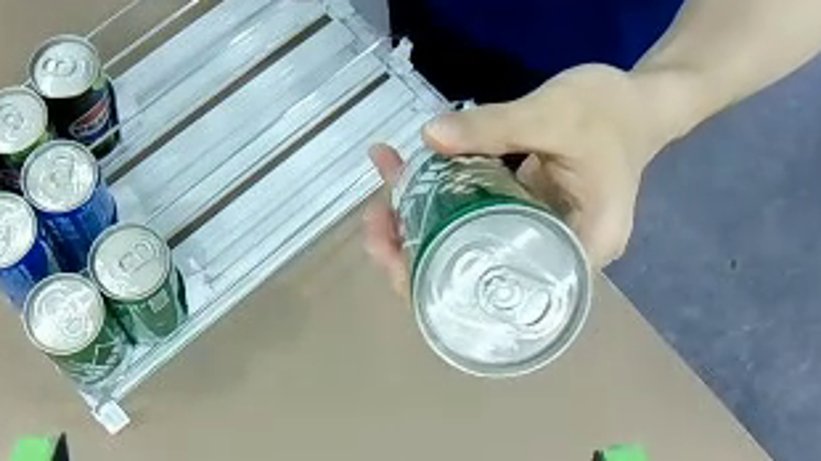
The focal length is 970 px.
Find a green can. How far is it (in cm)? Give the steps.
Location: (136, 274)
Edges: (106, 298), (173, 265)
Apparent size = √((173 - 106)² + (298 - 265)²) = 75 px
Actual size ≈ 4.6 cm
Distance from the camera = focal length × actual size / apparent size = 970 × 4.6 / 75 = 59.5 cm
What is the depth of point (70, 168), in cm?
61.4
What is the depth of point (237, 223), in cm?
74.7
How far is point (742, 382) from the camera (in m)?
1.62
